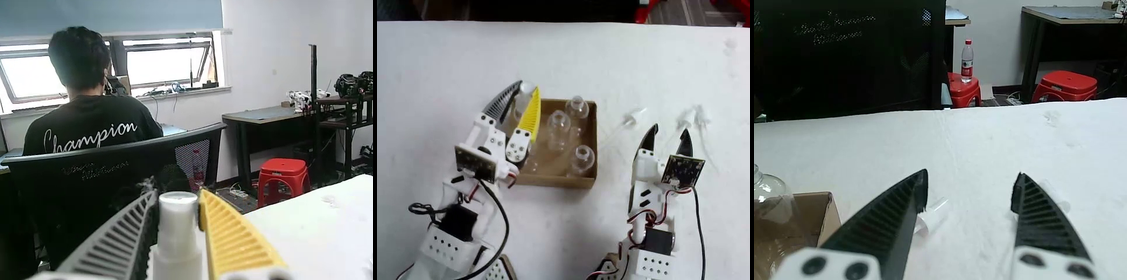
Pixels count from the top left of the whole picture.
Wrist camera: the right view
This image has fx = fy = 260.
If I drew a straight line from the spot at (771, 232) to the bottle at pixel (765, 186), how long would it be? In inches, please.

around 1.9 in

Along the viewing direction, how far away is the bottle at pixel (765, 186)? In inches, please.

around 7.9 in

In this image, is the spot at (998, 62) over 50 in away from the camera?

yep

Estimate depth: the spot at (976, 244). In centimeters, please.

around 28.9 cm

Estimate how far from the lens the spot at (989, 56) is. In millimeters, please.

around 2086 mm

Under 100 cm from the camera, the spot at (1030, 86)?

nope

